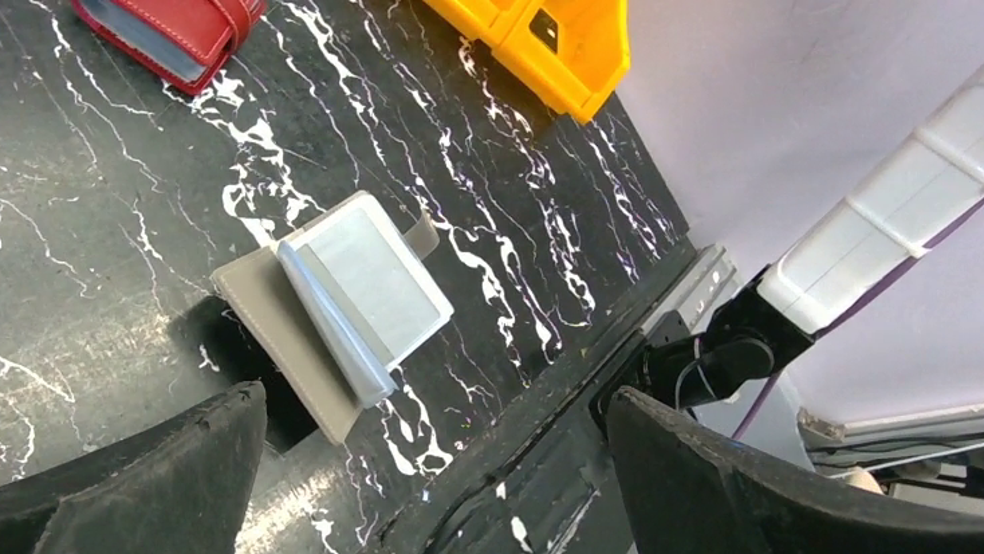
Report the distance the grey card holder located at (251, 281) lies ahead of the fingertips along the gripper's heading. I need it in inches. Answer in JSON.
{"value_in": 5.0}
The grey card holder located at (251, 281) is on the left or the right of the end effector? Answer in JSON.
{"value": "left"}
